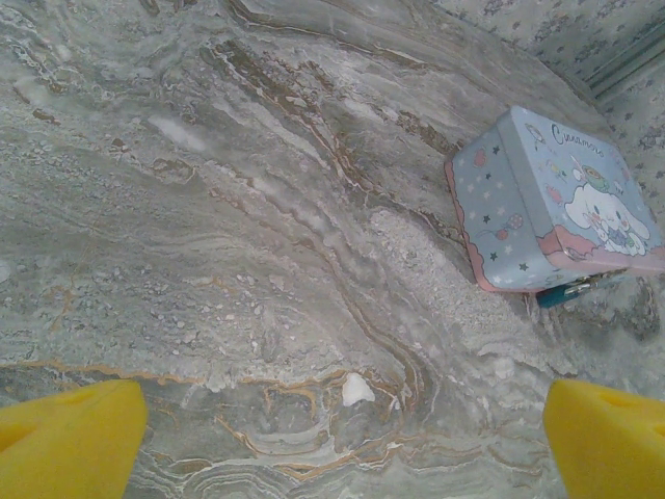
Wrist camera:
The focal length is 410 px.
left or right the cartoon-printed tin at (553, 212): right
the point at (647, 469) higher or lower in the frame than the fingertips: lower
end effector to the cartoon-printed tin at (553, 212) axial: 19 centimetres
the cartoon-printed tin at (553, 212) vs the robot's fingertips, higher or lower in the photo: higher
